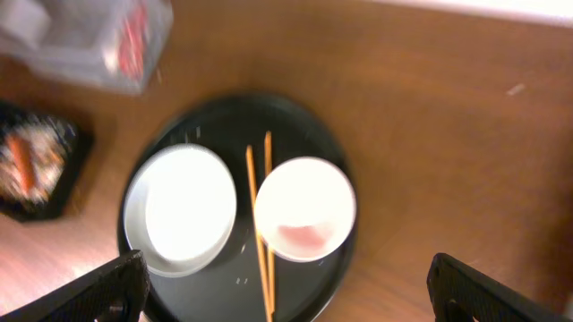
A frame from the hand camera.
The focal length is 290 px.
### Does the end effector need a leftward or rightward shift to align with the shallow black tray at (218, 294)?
left

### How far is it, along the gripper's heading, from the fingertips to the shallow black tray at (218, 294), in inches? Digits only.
8.3

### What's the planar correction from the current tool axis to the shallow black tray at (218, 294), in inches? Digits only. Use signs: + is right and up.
-3.6, -10.2

